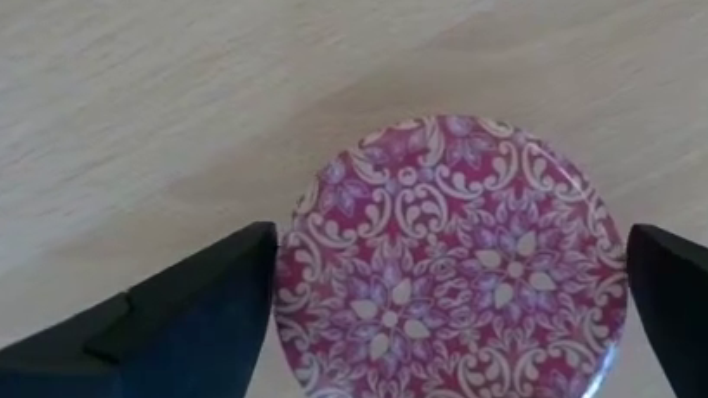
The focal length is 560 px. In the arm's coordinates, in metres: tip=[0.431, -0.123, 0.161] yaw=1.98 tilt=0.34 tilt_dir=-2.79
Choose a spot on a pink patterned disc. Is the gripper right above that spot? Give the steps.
Pink patterned disc: at (447, 284)
Going straight down, the gripper lands at: (461, 249)
Offset right in the picture ≈ -0.004 m
Offset up in the picture ≈ -0.002 m
Picture right, in the arm's axes = (cos(yaw), sin(yaw)) = (cos(1.98), sin(1.98)) = (-0.398, 0.917)
Picture up, in the arm's axes = (-sin(yaw), cos(yaw)) = (-0.917, -0.398)
Move = offset right × picture right + offset up × picture up = -0.004 × (-0.398, 0.917) + (-0.002) × (-0.917, -0.398) = (0.003, -0.003) m
New position = tip + move = (0.431, -0.123) + (0.003, -0.003) = (0.434, -0.126) m
Distance to move = √(0.003² + (-0.003)²) = 0.004 m
Lined up (within 0.02 m)? 0.004 < 0.02, so yes
